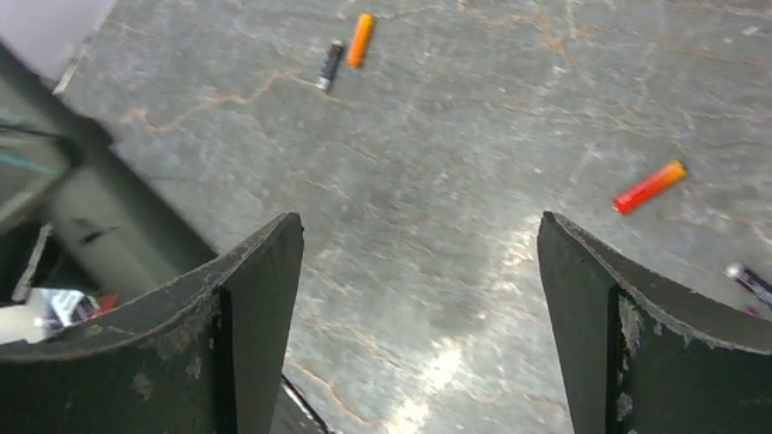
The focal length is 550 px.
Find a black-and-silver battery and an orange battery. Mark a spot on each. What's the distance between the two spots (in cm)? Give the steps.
Black-and-silver battery: at (768, 295), depth ≈ 27.2 cm
Orange battery: at (671, 172), depth ≈ 30.6 cm
Gap across the image ≈ 6.9 cm
Depth gap = 30.6 - 27.2 = 3.4 cm
Distance = √(gap across the image² + depth gap²) = √(6.9² + 3.4²) = 7.7 cm
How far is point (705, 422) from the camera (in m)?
0.063
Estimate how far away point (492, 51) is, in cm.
38.5
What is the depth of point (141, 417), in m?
0.065
